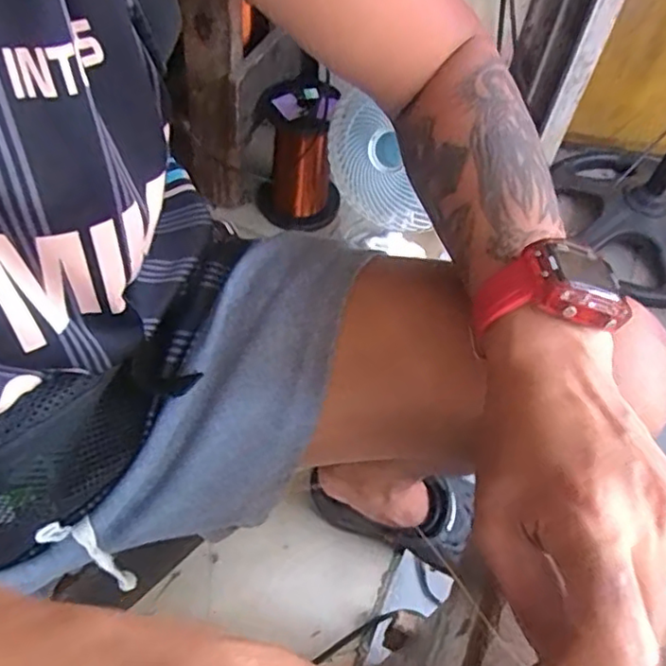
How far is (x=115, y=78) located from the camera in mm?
259

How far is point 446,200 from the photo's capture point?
347 mm

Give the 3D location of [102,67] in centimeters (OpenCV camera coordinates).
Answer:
(-9.3, -10.7, 25.5)

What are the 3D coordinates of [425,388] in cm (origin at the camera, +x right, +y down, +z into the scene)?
(5.3, 3.2, 36.6)

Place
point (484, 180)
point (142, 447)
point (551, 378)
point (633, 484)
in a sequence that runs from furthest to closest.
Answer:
1. point (142, 447)
2. point (484, 180)
3. point (551, 378)
4. point (633, 484)

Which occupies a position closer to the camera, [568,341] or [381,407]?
[568,341]

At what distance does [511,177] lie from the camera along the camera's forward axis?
12.94 inches

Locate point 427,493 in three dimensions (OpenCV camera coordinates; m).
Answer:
(0.108, 0.184, 0.724)

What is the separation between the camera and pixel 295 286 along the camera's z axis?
1.328 ft

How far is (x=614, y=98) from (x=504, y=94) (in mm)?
1306

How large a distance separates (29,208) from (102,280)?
0.054 m

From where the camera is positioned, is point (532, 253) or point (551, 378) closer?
point (551, 378)

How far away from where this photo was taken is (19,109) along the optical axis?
0.237 metres

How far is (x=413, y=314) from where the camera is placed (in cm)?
36.5

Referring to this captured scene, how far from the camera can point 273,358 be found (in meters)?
0.399

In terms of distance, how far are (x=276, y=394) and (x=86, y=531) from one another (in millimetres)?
139

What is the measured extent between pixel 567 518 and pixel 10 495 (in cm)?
28.6

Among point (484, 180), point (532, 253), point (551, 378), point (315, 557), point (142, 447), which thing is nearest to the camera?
point (551, 378)

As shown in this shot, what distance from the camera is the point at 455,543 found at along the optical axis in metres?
0.710

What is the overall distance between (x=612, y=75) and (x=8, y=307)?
59.61 inches

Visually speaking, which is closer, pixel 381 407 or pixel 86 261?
pixel 86 261

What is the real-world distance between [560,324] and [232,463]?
0.240 m

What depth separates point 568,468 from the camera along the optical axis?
213mm
